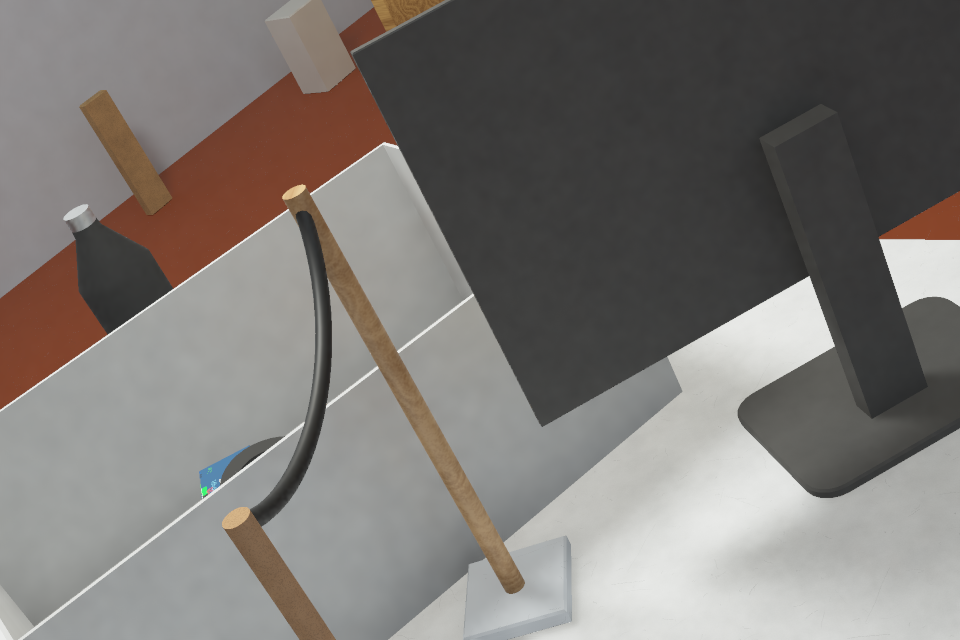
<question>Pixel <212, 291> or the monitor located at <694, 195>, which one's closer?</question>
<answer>the monitor located at <694, 195></answer>
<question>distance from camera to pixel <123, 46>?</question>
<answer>4.41 m</answer>
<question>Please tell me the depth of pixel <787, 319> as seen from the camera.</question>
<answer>1.37 m</answer>
